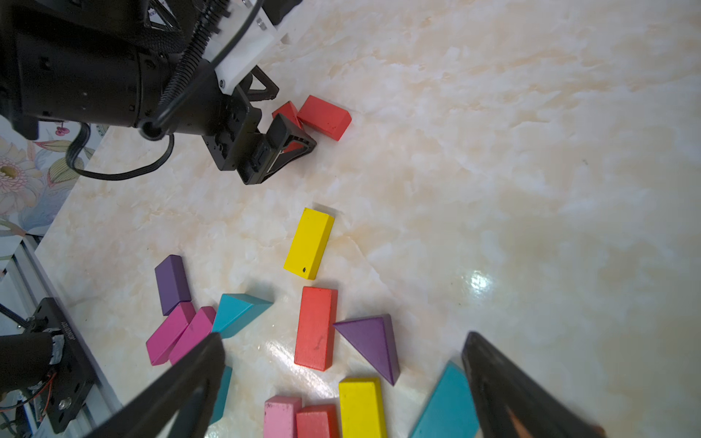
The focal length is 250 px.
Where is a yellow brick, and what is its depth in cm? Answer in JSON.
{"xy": [309, 242], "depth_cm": 23.5}
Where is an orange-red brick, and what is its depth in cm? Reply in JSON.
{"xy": [317, 328], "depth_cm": 20.9}
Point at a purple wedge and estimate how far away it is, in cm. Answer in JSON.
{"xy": [373, 343], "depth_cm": 17.6}
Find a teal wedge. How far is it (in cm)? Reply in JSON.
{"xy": [238, 313], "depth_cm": 22.9}
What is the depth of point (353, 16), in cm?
32.6
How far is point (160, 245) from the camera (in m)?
0.336
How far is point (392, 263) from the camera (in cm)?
21.6
